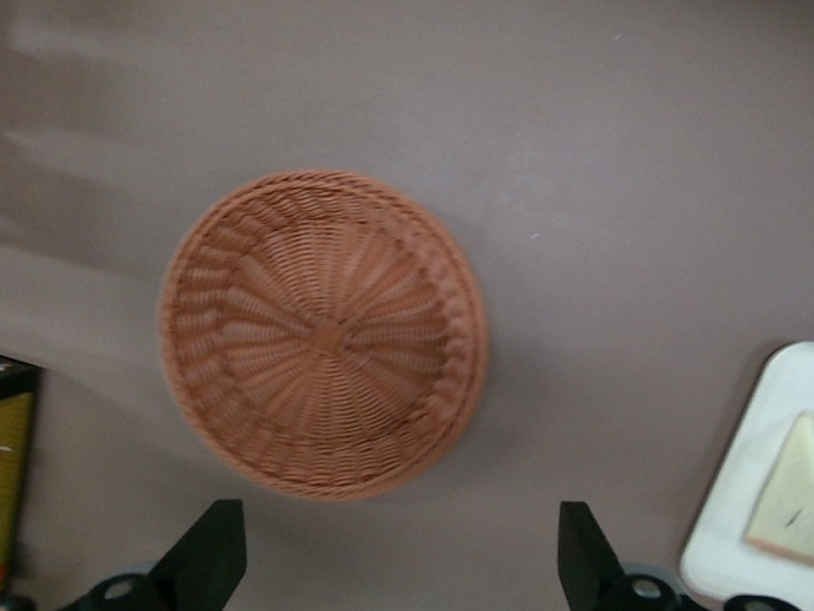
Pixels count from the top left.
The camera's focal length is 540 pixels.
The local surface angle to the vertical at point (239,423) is 38°.
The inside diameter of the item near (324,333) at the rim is 27.5 cm.
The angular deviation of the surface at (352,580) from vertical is 90°.
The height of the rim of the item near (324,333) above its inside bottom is 4.4 cm.
